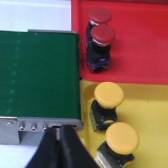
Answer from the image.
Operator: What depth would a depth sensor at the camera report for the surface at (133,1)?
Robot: The image puts the surface at (133,1) at a depth of 57.9 centimetres.
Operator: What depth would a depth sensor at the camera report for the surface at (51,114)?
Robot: The image puts the surface at (51,114) at a depth of 33.1 centimetres.
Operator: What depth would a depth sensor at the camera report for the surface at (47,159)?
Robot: The image puts the surface at (47,159) at a depth of 8.6 centimetres.
